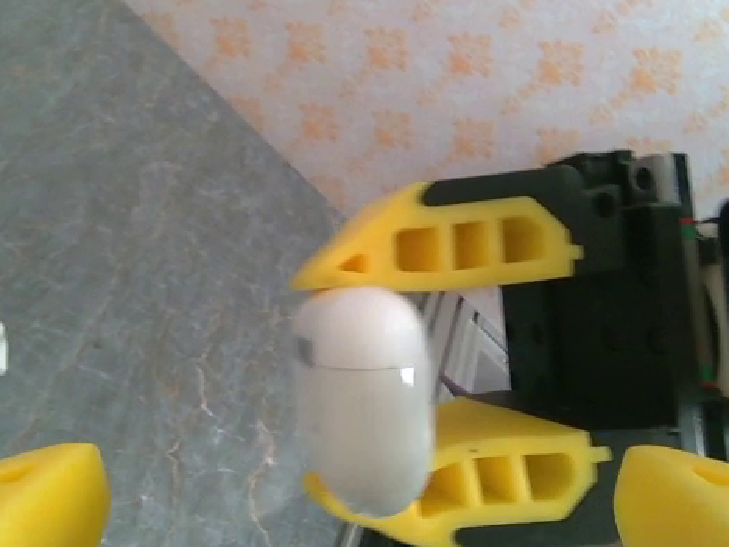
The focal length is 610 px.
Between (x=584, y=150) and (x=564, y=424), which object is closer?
(x=564, y=424)

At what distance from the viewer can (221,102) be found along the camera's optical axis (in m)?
0.688

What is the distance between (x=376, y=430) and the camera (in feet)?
0.355

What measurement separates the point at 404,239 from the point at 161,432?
33.4 centimetres

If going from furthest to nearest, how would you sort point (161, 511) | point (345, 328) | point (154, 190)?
point (154, 190) > point (161, 511) > point (345, 328)

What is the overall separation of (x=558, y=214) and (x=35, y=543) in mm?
118

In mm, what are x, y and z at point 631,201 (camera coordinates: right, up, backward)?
(69, 19, -158)

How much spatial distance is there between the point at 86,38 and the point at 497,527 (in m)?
0.615

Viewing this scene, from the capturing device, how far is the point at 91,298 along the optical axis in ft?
1.439

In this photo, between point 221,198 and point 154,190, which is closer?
point 154,190

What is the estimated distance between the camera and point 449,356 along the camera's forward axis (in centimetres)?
71.3

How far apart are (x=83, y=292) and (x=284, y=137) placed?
38.3 cm

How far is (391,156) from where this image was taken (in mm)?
734

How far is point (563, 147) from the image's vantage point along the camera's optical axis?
2.228 feet

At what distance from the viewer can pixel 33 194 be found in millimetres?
452

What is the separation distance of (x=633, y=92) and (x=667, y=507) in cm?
63.8

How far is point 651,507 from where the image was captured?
0.290 ft

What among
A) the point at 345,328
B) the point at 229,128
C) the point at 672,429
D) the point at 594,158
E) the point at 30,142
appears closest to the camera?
the point at 345,328

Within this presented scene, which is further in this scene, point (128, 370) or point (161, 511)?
point (128, 370)

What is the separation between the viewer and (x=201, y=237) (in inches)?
21.57

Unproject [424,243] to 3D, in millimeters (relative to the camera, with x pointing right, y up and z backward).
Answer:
(14, 7, -144)

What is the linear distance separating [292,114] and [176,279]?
0.316m

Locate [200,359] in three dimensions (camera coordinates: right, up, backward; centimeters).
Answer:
(-12.7, -6.6, -47.5)
